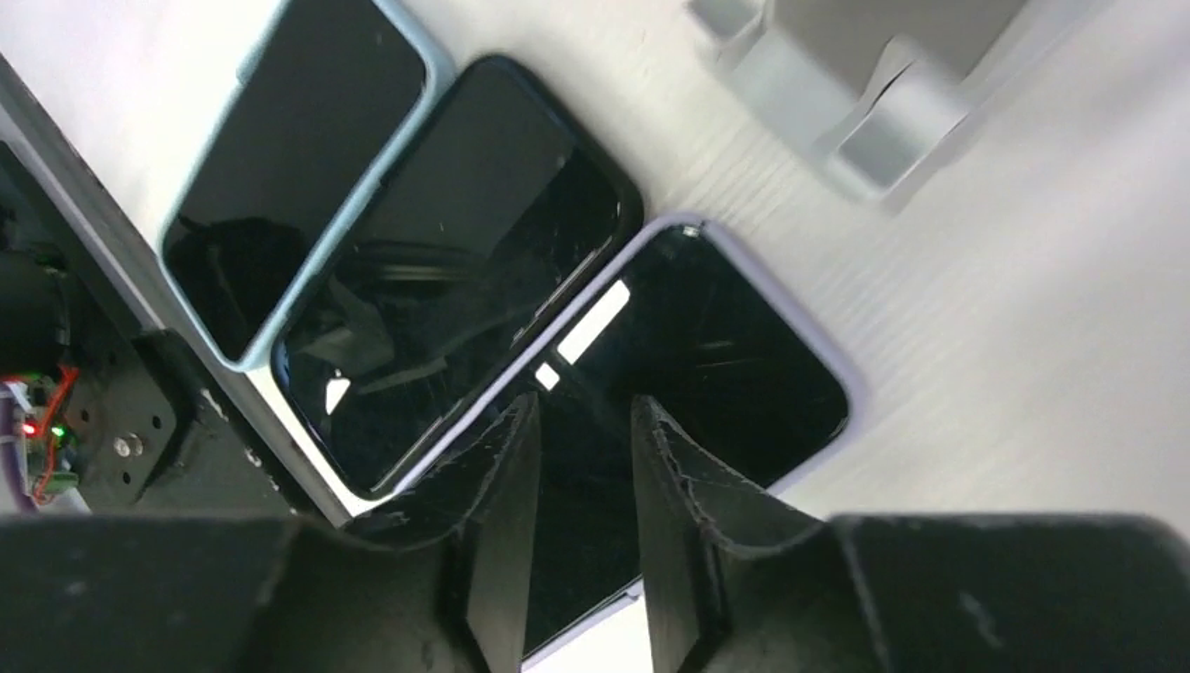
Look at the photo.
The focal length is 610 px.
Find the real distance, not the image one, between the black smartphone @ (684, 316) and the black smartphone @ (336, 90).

5.5 inches or so.

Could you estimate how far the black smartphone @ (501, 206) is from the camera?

It's roughly 7.2 inches from the lens.

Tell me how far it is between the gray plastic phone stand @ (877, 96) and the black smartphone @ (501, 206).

That's roughly 4.1 inches.

